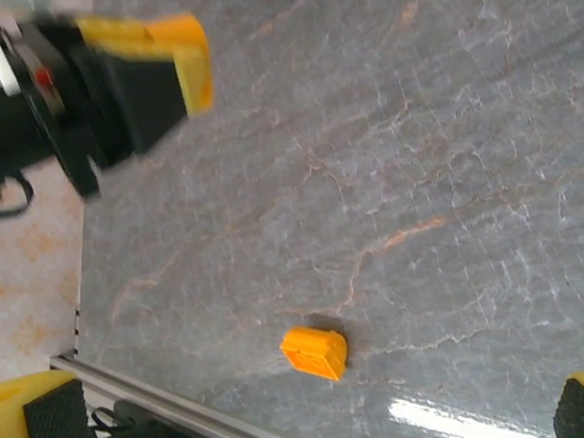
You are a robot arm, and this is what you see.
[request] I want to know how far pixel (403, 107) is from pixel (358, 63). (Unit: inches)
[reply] 2.5 in
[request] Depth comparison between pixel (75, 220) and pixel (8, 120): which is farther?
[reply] pixel (75, 220)
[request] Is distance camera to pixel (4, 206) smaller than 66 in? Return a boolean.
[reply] true
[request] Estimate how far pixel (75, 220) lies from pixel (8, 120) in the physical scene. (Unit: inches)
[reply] 24.6 in
